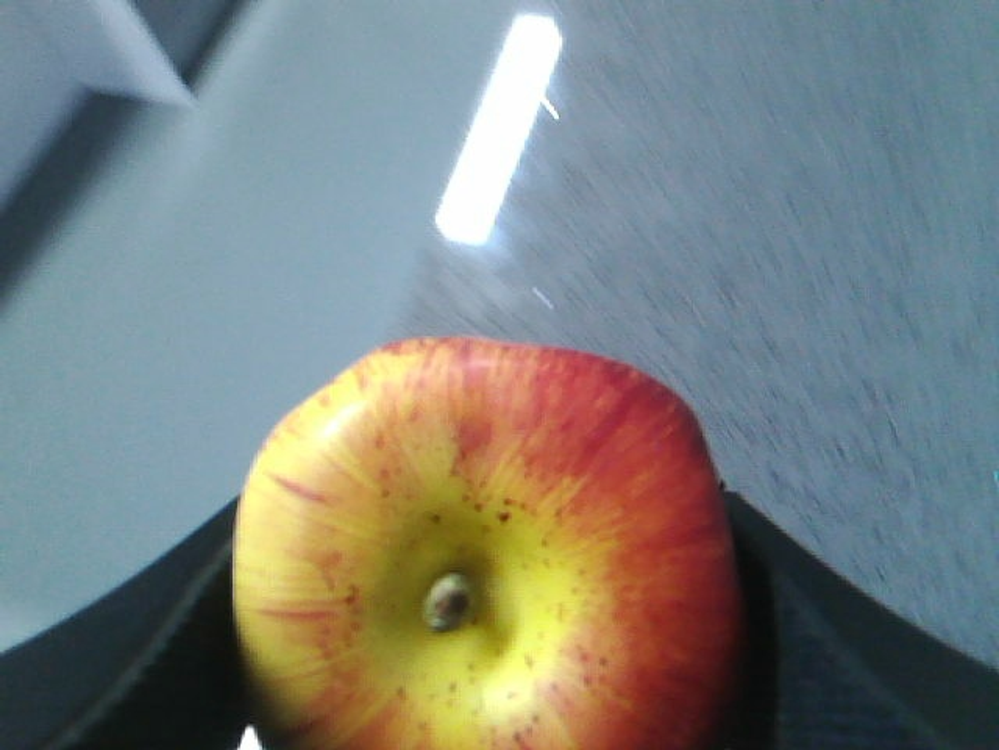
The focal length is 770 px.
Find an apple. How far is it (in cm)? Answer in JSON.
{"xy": [484, 558], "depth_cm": 9.0}
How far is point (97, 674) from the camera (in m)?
0.07
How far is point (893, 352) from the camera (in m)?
0.36
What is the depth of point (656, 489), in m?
0.09
